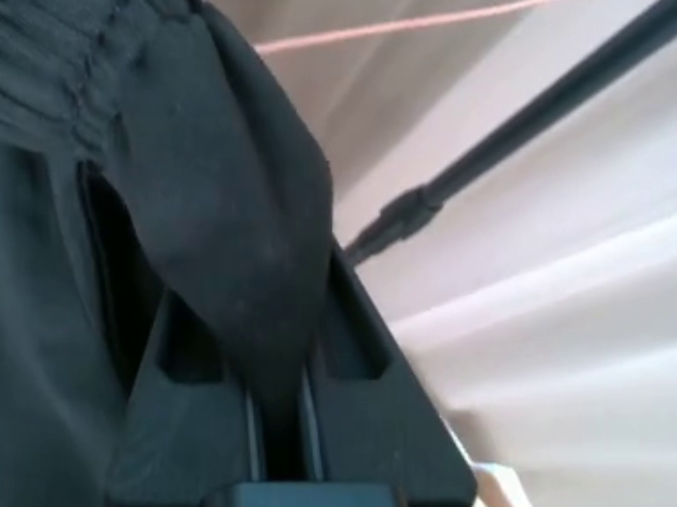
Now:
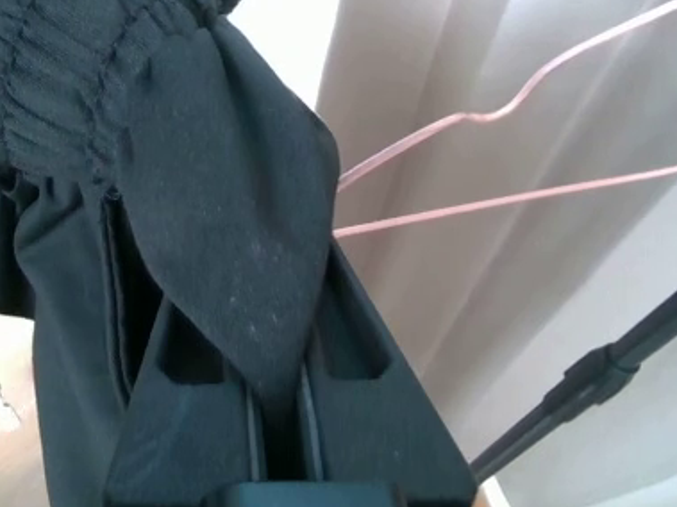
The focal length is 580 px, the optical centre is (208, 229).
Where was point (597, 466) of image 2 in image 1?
[396, 290]
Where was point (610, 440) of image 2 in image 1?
[409, 268]
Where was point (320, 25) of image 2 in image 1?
out of view
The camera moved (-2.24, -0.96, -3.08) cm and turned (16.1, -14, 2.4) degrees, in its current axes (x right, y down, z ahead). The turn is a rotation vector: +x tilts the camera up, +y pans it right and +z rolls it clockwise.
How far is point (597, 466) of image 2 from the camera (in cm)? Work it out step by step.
Match in image 1: (396, 290)
Lens distortion: small
Without the rotation = (396, 290) rotated by (-16.1, 14, -2.4) degrees = (601, 472)
Parallax in y = 472 - 466 = 6 px, too small to triangulate
Estimated depth ≈ 84.5 cm
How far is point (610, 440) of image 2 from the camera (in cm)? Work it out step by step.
Match in image 1: (409, 268)
Lens distortion: small
Without the rotation = (409, 268) rotated by (-16.1, 14, -2.4) degrees = (613, 444)
Parallax in y = 444 - 440 = 4 px, too small to triangulate
Estimated depth ≈ 81.3 cm
